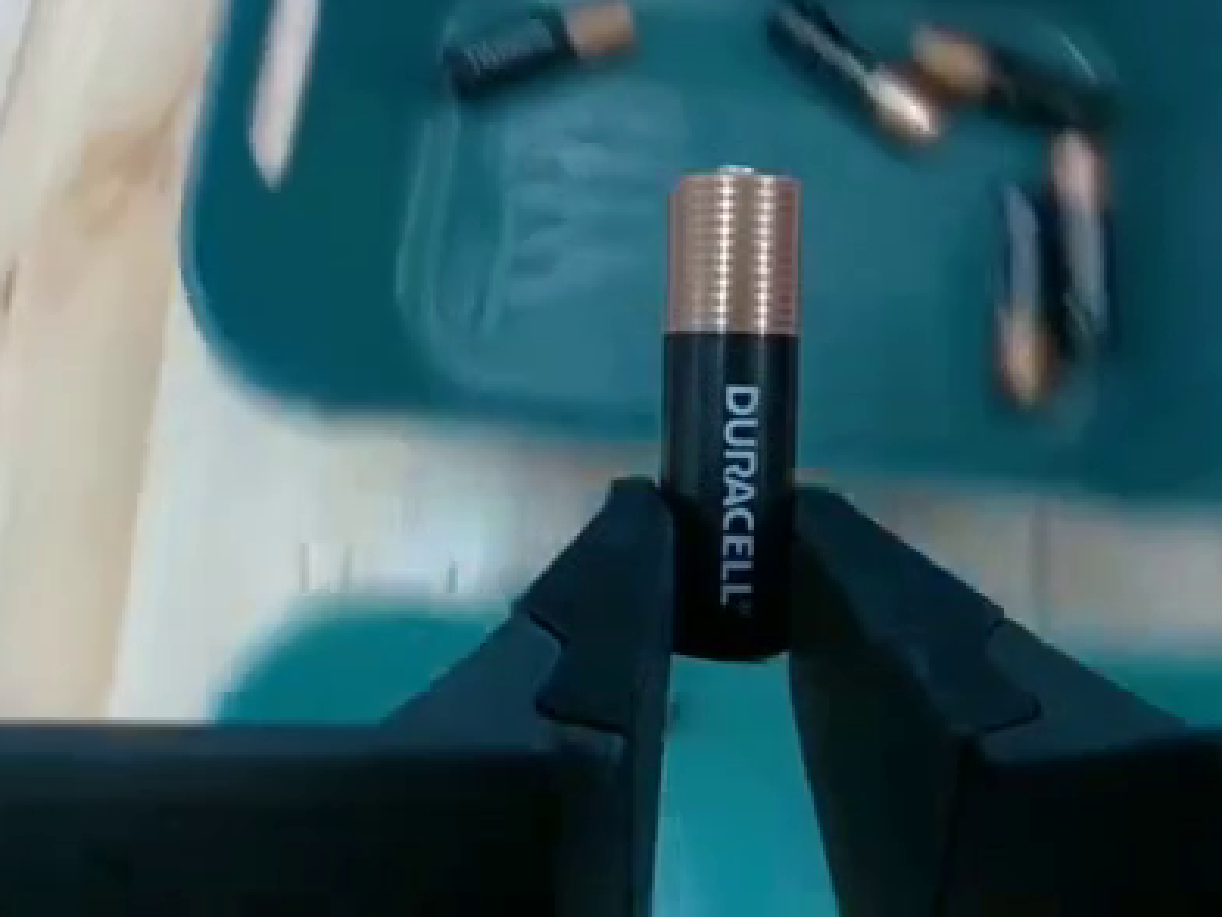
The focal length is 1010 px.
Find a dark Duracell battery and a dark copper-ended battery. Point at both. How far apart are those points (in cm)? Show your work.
Dark Duracell battery: at (737, 204), depth ~ 10.0 cm
Dark copper-ended battery: at (980, 73), depth ~ 24.4 cm
Difference in the image plane ~ 9.1 cm
Depth difference = 24.4 - 10.0 = 14.4 cm
Straight-line distance = sqrt(difference in the image plane**2 + depth difference**2) = sqrt(9.1**2 + 14.4**2) = 17.0 cm
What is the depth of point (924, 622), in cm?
7.4
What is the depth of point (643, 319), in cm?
24.8
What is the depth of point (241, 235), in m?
0.188
